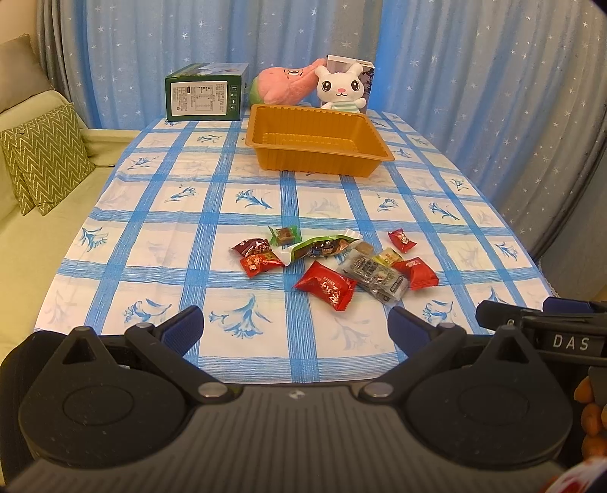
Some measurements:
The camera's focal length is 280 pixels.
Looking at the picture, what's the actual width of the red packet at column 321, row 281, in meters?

My estimate is 0.035 m.

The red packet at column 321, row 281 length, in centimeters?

Around 6.0 cm, longest side.

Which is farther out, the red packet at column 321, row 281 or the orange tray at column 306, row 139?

The orange tray is farther.

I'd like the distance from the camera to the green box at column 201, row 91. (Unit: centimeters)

Its depth is about 62.7 cm.

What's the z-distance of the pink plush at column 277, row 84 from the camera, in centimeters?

About 69.3 cm from the camera.

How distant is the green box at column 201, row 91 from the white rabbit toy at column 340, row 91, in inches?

Close to 14.1 in.

